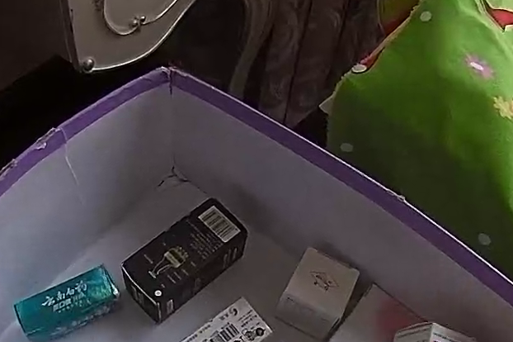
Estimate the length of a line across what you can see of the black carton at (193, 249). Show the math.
Actual span: about 8.9 cm
Edge pixels: (133, 298), (235, 217)
Span in pixels = sqrt((235 - 133)^2 + (298 - 217)^2) = 130 px
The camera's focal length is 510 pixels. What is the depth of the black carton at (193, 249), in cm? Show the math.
Distance from the camera = focal length * actual span / span in pixels = 510 * 8.9 / 130 = 34.9 cm
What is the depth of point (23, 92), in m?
1.072
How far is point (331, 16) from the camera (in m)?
0.766
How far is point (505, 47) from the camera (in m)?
0.344
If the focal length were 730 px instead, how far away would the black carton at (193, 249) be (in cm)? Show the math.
Distance from the camera = focal length * actual span / span in pixels = 730 * 8.9 / 130 = 50.0 cm
